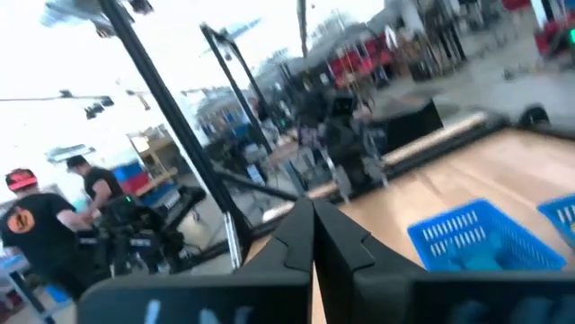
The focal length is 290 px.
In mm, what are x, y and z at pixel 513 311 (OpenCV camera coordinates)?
(28, 19, 36)

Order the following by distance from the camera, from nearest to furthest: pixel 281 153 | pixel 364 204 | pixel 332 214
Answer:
pixel 332 214
pixel 364 204
pixel 281 153

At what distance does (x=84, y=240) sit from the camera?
2.302ft

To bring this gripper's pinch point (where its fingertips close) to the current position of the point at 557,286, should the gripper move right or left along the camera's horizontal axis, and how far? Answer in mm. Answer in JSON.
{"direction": "right", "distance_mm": 22}

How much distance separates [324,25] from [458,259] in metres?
4.196

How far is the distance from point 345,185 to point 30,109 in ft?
13.571

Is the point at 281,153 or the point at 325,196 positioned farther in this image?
the point at 281,153

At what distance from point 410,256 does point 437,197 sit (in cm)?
17.7

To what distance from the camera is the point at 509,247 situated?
0.360 meters

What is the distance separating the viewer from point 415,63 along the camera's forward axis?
425.8 centimetres

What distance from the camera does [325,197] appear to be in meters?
0.826

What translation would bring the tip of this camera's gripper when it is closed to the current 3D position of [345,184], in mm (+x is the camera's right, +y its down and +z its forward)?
(144, 37, 674)

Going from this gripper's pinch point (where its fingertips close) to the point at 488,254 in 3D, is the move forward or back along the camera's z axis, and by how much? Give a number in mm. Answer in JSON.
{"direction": "forward", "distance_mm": 276}

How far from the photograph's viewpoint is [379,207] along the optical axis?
2.184 feet

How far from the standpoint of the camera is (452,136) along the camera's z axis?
31.48 inches

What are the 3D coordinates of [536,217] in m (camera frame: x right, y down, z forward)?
(0.353, 0.077, 0.409)

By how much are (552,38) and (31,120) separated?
6264 mm

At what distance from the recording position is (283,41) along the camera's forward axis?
402.3 centimetres

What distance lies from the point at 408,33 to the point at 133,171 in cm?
429.1

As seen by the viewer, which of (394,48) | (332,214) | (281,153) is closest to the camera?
(332,214)

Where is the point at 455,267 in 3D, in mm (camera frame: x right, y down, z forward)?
(227, 142, 393)

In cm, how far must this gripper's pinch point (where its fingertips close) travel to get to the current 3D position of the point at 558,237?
42.3

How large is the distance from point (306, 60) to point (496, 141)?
3.693 m

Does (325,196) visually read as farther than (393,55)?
No

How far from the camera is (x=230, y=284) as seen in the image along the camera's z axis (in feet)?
0.114

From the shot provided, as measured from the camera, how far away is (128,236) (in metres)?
0.714

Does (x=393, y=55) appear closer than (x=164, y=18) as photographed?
No
